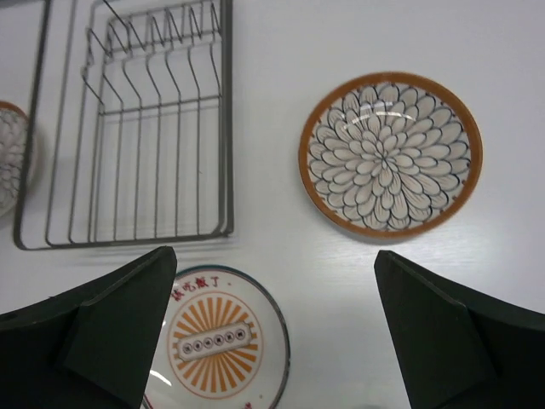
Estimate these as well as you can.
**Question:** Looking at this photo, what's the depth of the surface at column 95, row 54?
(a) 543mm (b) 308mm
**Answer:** (a) 543mm

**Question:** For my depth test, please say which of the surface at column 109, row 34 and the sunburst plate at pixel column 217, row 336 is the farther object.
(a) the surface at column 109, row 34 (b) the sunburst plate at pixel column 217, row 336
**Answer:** (a) the surface at column 109, row 34

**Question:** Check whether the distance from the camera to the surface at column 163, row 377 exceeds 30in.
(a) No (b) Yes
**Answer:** (a) No

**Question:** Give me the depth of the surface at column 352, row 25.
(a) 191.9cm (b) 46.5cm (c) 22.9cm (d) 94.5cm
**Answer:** (b) 46.5cm

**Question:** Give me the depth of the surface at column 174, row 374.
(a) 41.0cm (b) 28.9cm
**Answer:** (a) 41.0cm

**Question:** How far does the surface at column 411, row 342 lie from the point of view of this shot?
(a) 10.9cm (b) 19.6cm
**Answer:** (a) 10.9cm

